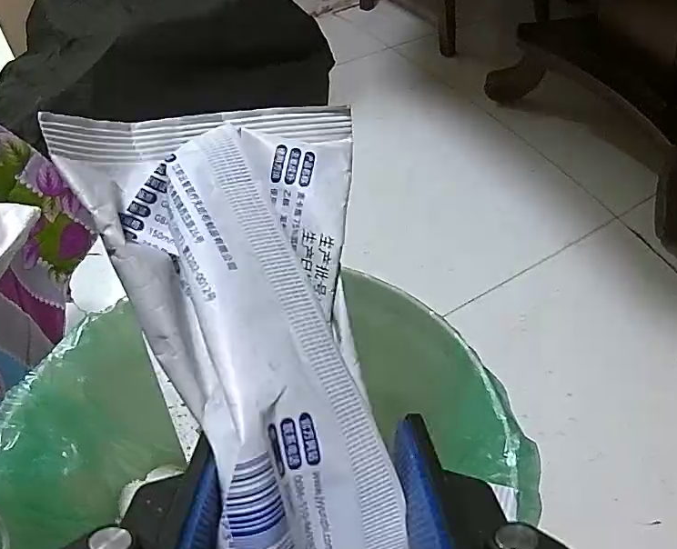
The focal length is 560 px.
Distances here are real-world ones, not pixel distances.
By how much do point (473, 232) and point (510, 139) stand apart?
0.923 feet

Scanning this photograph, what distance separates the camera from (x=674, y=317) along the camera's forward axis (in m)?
0.773

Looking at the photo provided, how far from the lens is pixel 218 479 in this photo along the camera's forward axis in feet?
0.298

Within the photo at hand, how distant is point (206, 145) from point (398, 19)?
1.588 meters

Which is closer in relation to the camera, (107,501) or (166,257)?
(166,257)

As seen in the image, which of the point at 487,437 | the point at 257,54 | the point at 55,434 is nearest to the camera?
the point at 487,437

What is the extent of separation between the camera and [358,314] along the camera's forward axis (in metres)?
0.276

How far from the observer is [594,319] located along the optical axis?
796 mm

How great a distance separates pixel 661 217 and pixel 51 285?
37.23 inches

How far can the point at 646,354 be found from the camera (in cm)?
74.3

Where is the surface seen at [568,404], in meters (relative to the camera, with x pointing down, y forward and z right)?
(0.176, 0.714, 0.320)

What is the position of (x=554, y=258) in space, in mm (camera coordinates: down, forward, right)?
(-29, 882, 359)

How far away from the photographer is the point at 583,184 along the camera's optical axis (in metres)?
0.983

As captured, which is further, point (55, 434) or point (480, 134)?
point (480, 134)

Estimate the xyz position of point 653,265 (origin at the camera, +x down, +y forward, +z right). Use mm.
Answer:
(-20, 841, 535)

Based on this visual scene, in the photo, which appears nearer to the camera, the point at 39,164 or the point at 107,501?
the point at 107,501

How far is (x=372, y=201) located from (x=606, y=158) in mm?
489

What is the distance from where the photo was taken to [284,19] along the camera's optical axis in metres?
1.192

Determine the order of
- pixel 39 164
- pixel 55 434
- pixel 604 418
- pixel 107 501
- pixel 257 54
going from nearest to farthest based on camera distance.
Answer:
1. pixel 55 434
2. pixel 107 501
3. pixel 39 164
4. pixel 604 418
5. pixel 257 54

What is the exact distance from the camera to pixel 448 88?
124.0cm

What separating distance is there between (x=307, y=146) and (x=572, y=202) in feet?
3.077

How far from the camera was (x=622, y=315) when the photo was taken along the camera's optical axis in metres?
0.790

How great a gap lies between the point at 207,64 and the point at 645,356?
3.241ft
